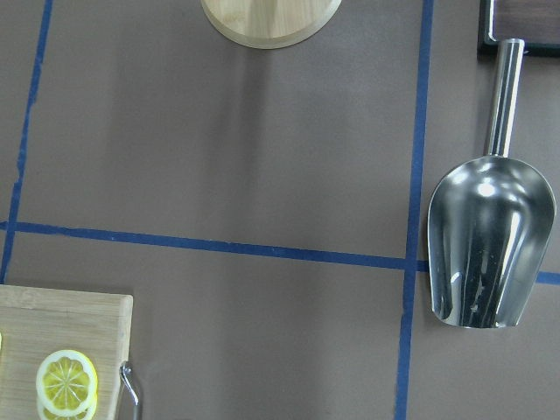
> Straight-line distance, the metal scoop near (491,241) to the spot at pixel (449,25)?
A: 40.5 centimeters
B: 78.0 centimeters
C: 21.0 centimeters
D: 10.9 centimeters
C
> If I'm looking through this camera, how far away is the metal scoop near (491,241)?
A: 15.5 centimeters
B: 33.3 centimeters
B
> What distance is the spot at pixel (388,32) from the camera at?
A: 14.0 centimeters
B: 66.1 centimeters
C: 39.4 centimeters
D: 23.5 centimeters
C
